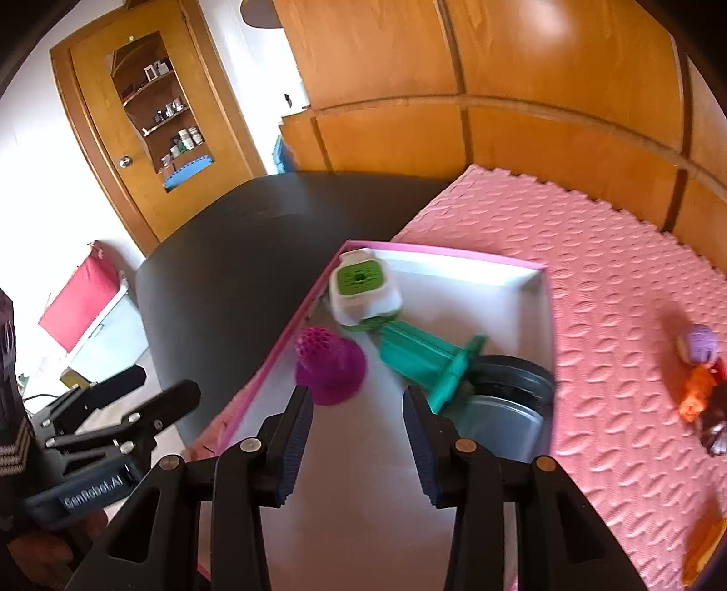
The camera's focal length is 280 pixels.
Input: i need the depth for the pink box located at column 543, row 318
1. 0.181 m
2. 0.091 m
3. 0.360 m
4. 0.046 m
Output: 1
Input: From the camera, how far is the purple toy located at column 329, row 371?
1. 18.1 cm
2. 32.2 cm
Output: 1
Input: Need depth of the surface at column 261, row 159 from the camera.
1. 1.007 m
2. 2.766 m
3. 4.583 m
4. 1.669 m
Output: 4
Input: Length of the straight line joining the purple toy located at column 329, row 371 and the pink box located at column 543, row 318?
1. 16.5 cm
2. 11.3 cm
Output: 1
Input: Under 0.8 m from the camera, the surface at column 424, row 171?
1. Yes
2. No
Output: 1
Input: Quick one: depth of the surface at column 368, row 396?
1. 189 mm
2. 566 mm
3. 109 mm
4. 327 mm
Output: 1
